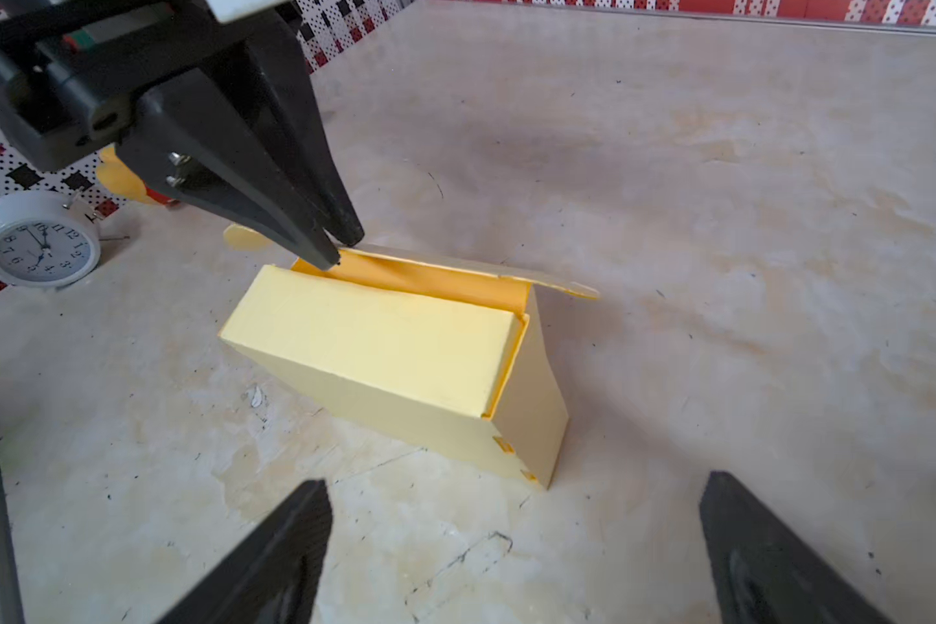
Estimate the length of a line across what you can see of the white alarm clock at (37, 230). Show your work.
Real size ≈ 9.4 cm
Edges: (31, 189), (45, 286)
Apparent size = sqrt((45 - 31)^2 + (286 - 189)^2) = 98 px
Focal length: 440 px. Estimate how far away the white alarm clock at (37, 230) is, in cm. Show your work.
Distance from the camera = focal length * real size / apparent size = 440 * 9.4 / 98 = 42.2 cm
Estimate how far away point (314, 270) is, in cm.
21.7
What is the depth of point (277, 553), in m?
0.074
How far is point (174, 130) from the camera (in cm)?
13.7
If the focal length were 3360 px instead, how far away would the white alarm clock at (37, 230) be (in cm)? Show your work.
Distance from the camera = focal length * real size / apparent size = 3360 * 9.4 / 98 = 322.3 cm
